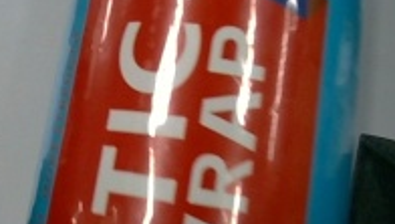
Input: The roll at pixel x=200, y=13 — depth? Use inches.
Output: 3.3 in
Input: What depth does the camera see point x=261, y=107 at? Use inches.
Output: 3.2 in
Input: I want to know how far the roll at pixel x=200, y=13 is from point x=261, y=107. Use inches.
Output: 0.8 in
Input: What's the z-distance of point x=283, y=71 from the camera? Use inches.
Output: 3.3 in
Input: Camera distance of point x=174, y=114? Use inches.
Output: 3.1 in
